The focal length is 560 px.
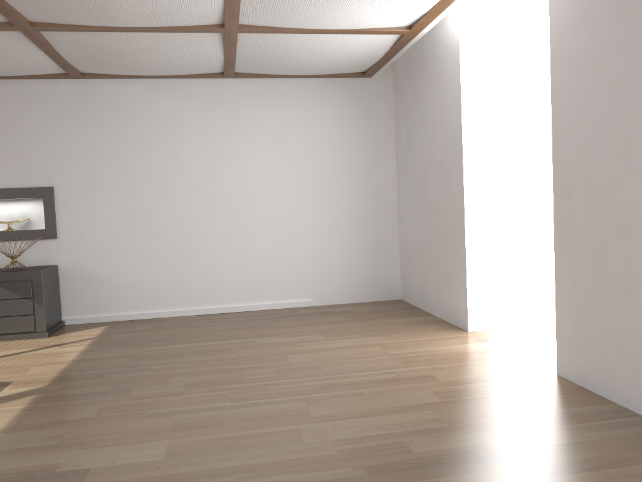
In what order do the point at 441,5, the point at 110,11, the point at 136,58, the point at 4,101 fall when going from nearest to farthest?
the point at 110,11 → the point at 441,5 → the point at 136,58 → the point at 4,101

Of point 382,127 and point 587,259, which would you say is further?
point 382,127

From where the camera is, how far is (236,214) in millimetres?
5771

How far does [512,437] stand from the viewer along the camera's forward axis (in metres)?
2.43

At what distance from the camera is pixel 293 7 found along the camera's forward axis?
3581 mm

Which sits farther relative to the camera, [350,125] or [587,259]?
[350,125]

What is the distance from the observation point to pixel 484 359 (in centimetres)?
364

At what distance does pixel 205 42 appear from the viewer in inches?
171

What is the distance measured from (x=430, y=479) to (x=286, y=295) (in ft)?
12.8

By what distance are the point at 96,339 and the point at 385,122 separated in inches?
142

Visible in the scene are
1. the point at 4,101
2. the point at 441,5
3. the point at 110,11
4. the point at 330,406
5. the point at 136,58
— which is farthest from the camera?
the point at 4,101

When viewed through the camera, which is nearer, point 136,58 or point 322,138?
point 136,58

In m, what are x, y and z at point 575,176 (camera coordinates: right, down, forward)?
(1.37, -0.35, 3.00)

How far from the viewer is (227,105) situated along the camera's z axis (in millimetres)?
5699

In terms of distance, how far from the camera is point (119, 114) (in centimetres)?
552

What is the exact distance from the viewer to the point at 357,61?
500cm

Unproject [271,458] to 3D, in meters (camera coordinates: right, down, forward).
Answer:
(-0.21, 0.91, 2.34)

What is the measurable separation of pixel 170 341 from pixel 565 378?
9.79 ft

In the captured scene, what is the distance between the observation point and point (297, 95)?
19.1 feet

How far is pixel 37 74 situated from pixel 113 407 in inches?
138

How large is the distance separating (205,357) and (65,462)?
5.47ft

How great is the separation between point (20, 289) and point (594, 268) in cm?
456

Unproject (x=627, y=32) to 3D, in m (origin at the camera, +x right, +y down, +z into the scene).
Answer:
(1.42, -0.96, 2.57)
